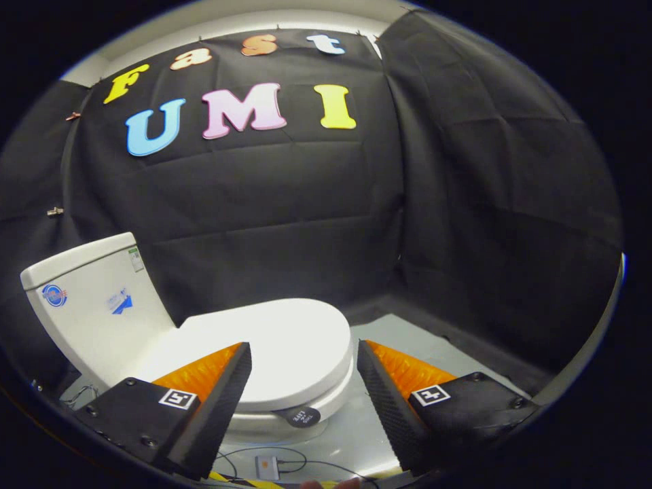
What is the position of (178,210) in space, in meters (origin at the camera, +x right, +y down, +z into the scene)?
(-0.617, -0.168, 0.764)

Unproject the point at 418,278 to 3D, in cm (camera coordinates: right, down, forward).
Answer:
(47.7, 19.9, 104.6)

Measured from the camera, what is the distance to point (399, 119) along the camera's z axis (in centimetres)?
89.1

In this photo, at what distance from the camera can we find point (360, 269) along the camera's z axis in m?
1.10

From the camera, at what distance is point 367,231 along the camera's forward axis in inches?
40.95

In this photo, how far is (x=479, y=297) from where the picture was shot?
0.72m

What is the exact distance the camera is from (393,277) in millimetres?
1173

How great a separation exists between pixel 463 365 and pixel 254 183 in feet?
4.12

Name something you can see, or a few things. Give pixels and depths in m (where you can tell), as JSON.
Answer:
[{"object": "floor", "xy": [408, 339], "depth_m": 0.943}, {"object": "closed toilet lid", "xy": [280, 346]}, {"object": "tank", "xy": [92, 305]}]

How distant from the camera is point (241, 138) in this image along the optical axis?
2.519ft

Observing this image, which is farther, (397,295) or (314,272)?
(397,295)

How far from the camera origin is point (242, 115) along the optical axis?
2.428 feet

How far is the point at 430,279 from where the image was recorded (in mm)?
972

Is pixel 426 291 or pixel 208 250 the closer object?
pixel 208 250

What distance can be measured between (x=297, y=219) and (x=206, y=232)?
1.312ft

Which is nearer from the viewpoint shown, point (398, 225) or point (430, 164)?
point (430, 164)

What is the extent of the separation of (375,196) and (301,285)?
59.8 centimetres

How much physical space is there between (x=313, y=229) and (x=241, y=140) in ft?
1.81
